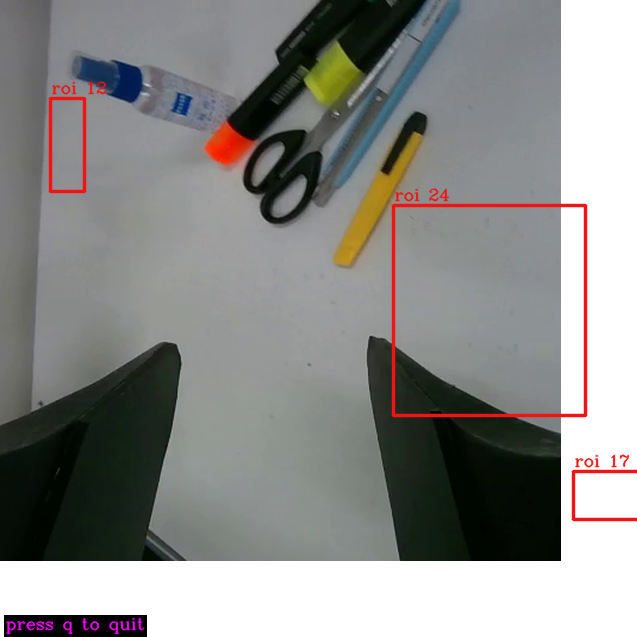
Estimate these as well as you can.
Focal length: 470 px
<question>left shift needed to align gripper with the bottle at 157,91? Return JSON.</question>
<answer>{"estimate": true}</answer>
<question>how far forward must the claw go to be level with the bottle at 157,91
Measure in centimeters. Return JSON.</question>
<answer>{"estimate_cm": 22.0}</answer>
